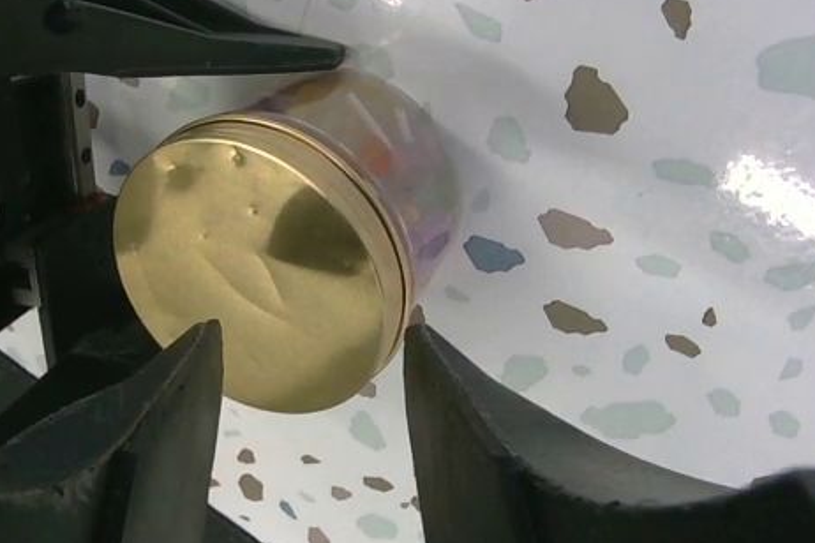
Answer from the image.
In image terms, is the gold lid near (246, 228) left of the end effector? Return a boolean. true
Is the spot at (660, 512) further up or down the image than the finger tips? down
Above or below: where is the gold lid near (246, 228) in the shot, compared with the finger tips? above
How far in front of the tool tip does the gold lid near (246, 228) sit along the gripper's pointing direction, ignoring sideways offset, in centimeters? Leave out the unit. 3.1
